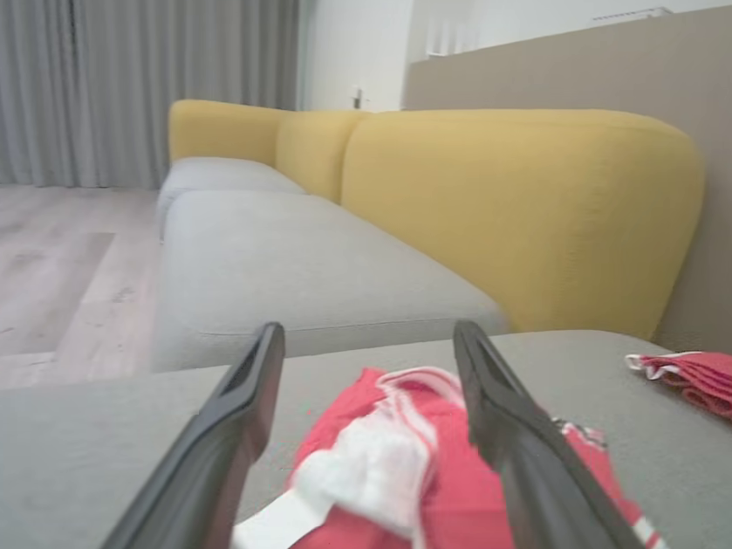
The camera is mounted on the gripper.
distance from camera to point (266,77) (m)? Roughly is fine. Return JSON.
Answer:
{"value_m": 3.4}
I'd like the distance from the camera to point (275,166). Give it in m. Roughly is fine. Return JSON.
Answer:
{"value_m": 2.7}
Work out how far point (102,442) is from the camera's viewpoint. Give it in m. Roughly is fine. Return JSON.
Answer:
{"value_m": 0.3}
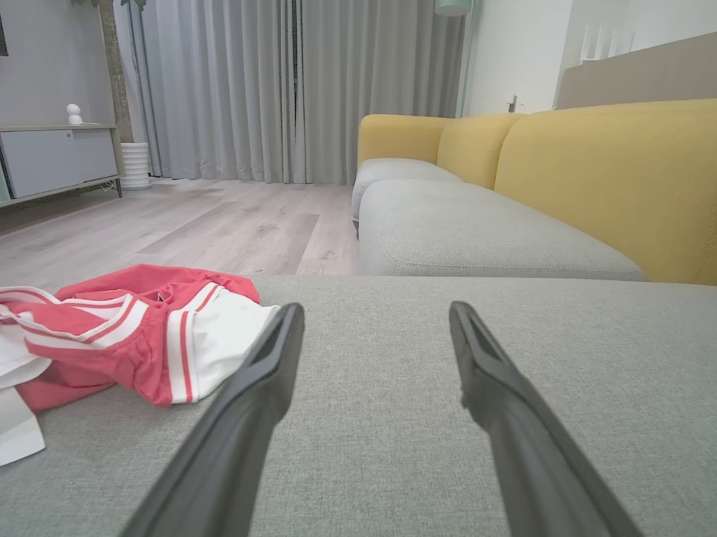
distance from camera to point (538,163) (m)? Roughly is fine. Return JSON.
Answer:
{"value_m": 1.3}
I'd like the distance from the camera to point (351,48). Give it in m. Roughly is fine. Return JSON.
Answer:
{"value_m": 3.4}
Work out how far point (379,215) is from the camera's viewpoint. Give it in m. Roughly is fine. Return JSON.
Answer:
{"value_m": 1.0}
